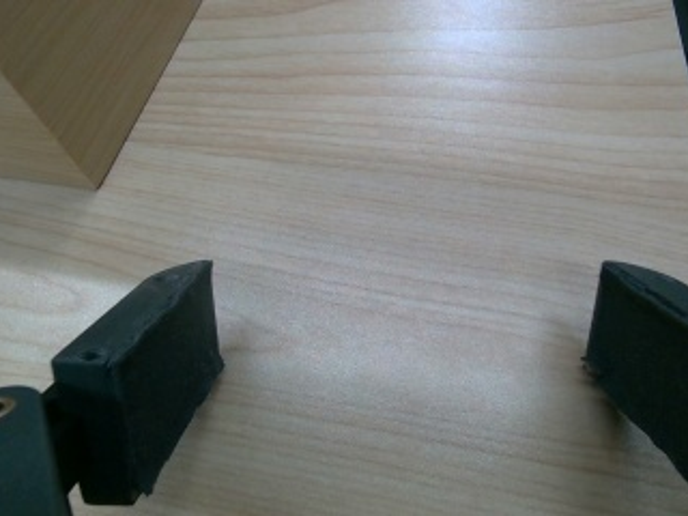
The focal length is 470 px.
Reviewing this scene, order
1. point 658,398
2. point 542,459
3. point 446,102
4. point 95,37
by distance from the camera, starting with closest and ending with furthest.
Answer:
point 658,398 < point 542,459 < point 95,37 < point 446,102

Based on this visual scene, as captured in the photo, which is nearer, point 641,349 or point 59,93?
point 641,349

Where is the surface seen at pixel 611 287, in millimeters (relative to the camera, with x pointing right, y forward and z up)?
(46, 79, -5)

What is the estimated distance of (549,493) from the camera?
86 millimetres

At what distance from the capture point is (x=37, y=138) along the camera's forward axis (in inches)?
4.35

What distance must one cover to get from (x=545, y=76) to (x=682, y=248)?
6.5 centimetres

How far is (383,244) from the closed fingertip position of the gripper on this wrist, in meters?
0.011

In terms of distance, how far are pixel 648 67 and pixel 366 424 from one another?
0.138m

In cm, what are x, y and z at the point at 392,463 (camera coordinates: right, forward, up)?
(0.9, 8.9, -3.9)

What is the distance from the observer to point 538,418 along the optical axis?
0.304 ft

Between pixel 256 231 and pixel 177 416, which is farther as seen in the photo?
pixel 256 231

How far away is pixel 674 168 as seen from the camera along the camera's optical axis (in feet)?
0.398

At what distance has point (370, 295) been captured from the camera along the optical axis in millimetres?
108

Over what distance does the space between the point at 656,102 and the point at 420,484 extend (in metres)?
0.127

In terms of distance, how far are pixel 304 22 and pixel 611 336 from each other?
0.135 metres

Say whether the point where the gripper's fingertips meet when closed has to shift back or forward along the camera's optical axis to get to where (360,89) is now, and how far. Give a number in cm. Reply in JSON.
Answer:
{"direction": "forward", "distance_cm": 2.9}

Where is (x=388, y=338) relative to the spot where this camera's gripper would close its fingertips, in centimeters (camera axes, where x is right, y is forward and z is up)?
(-0.4, -0.9, -1.1)

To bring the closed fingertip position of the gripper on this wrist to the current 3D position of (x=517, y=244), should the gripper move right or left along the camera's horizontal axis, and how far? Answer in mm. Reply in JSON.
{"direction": "right", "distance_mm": 29}

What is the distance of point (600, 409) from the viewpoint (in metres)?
0.093

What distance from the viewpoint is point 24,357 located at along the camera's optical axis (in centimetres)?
10.3

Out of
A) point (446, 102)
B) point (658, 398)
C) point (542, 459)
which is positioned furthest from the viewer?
point (446, 102)

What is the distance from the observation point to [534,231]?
4.49 inches

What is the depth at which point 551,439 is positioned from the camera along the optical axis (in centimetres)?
9.0

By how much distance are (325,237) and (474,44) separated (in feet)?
0.282

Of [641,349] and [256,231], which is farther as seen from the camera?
[256,231]

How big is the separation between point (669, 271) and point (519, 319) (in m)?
0.039

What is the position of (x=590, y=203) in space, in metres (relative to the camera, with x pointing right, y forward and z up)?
(0.063, 0.117, 0.014)
